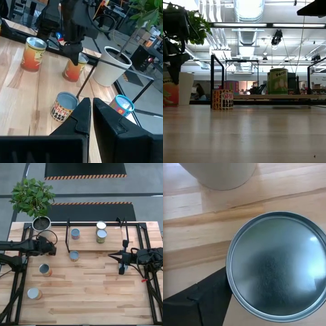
Operator: Estimate, in the real 3D scene, the distance from the point at (181,293) to the point at (308,232).
Robot: 75 mm
Operator: Does the can at (280,265) lie farther from the camera than the point at (325,189)? (Y/N)
Robot: N
Operator: depth of the point at (284,294)
Robot: 83 mm
Operator: Which one's further back, the point at (308,232) or the point at (313,216)?
Robot: the point at (313,216)
Operator: Does the camera see the point at (187,218) at a greater distance than the point at (295,232)? (Y/N)
Robot: Y
